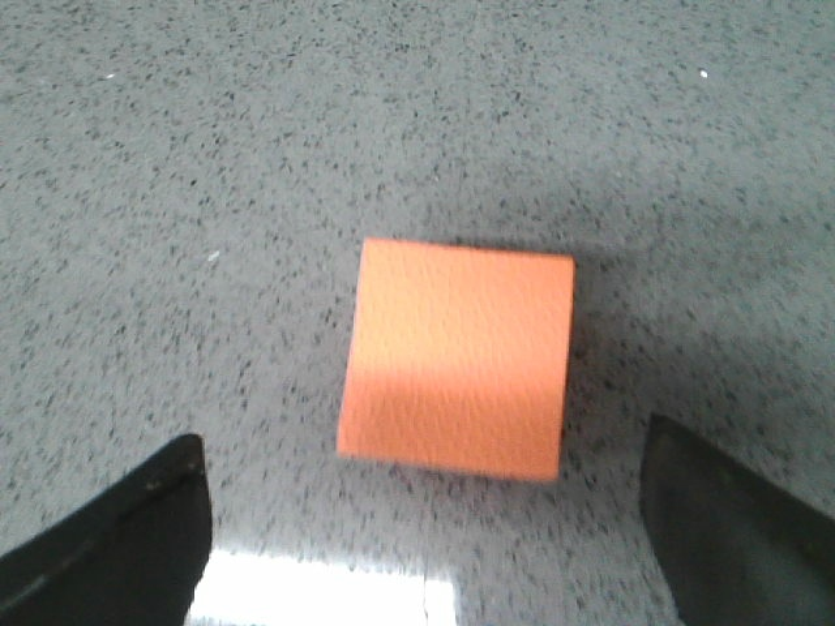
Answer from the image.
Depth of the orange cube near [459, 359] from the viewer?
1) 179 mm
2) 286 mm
1

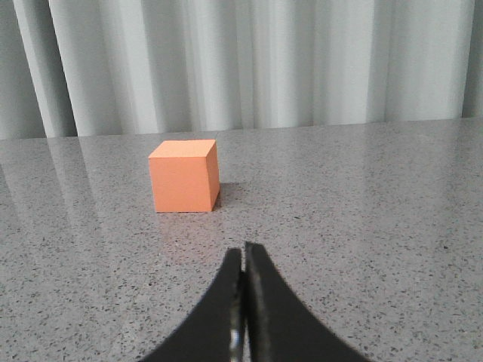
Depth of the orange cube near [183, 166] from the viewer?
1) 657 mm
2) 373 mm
2

